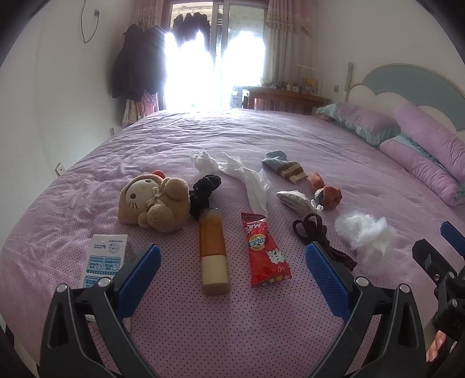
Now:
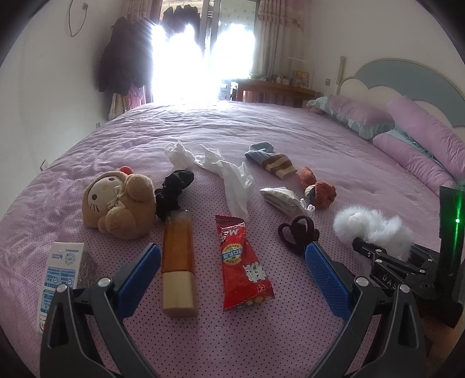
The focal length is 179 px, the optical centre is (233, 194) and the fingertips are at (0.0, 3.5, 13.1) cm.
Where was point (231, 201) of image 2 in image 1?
[253, 202]
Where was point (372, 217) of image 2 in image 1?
[364, 219]
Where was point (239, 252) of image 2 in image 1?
[262, 240]
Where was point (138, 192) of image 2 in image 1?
[177, 192]
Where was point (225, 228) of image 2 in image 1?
[250, 223]
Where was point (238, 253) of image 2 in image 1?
[262, 241]
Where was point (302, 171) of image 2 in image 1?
[312, 177]
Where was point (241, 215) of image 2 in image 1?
[262, 212]
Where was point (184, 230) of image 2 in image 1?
[216, 224]
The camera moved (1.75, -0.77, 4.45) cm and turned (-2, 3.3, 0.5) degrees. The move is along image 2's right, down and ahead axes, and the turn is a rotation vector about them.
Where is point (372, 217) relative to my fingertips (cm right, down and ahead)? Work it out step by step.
Same point in image 1: (364, 219)
Lens distortion: too large to triangulate
Depth ≈ 17.0 cm
Right of the camera ≈ 17.0 cm
Down from the camera ≈ 2.8 cm
Offset = (right, down, depth) - fingertips = (17.0, 2.8, 17.0) - (0.0, 3.5, 13.1) = (17.0, -0.7, 3.9) cm
Between the fingers? no
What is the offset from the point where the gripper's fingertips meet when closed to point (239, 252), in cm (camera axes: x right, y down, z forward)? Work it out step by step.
Same point in image 1: (262, 240)
Lens distortion: small
Corrected for the turn = (262, 240) rotated by (2, -3.3, -0.5) degrees = (252, 233)
Parallax in y = 233 - 252 = -19 px
Pixels from centre = 233 - 194 = 39 px
Depth = (focal length · move down - pixels from centre · move ahead) / parallax = (179 · (-0.77) - 39 · 4.45) / (-19) = (-137.83 - 173.55) / (-19) = -311.38 / (-19) = 16.4 cm
Right of the camera ≈ 0.5 cm
Down from the camera ≈ 5.5 cm
Offset = (right, down, depth) - fingertips = (0.5, 5.5, 16.4) - (0.0, 3.5, 13.1) = (0.5, 2.0, 3.3) cm
Between the fingers? no
